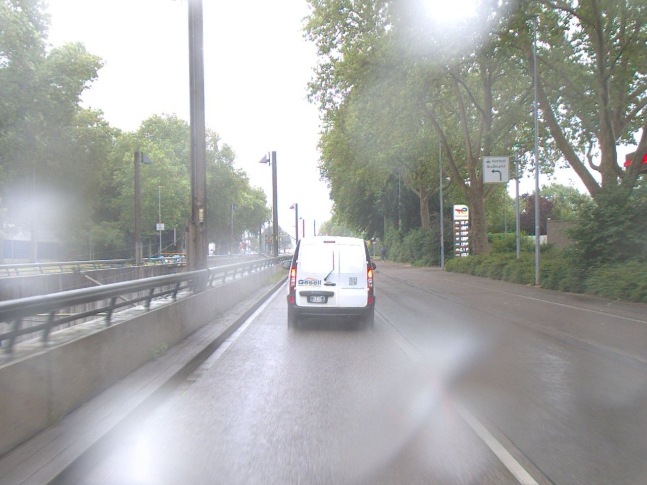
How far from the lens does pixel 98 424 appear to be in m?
6.40

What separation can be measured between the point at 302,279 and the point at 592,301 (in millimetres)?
10083

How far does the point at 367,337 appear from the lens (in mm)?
14795

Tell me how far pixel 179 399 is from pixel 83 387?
4.72ft

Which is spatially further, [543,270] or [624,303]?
[543,270]

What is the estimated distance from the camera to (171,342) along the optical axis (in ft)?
36.9

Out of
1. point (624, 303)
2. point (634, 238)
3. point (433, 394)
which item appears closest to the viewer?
point (433, 394)

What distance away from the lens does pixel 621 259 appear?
81.7 feet

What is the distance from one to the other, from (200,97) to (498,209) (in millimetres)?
62821

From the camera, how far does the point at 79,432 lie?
6.09 meters

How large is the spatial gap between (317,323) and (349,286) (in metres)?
0.90

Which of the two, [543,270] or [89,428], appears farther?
[543,270]

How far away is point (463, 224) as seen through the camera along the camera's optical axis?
54631 millimetres

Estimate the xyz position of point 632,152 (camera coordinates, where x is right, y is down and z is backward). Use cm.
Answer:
(1456, -406, -3747)

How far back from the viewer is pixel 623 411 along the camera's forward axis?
311 inches

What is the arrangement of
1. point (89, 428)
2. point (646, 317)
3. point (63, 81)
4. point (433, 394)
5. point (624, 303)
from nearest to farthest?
point (89, 428) < point (433, 394) < point (646, 317) < point (624, 303) < point (63, 81)

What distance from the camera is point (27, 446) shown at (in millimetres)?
5659

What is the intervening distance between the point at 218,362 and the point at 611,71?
23.0 metres

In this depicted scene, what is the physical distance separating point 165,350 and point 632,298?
48.6ft

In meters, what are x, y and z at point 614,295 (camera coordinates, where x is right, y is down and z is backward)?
(8.14, 1.41, -22.25)

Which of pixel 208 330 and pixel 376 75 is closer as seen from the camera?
pixel 208 330

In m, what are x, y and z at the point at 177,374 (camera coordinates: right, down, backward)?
(-1.65, 1.42, -9.04)

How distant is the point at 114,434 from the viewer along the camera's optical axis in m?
6.25
